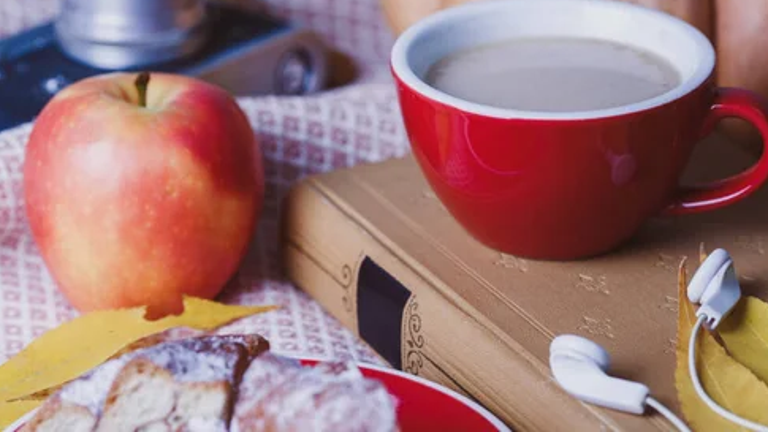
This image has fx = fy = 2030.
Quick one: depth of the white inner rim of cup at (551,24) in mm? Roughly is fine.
653 millimetres
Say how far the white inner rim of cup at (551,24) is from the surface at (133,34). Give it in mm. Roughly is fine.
173 millimetres
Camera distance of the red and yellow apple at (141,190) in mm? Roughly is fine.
642 millimetres
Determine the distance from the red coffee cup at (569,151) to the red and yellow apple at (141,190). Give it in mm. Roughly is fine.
141 millimetres
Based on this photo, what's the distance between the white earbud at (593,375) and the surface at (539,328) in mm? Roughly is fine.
34 millimetres
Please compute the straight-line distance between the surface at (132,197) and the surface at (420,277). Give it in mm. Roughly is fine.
96 millimetres
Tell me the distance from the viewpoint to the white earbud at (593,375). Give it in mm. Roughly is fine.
560 millimetres
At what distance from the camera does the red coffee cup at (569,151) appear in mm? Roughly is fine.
592 millimetres
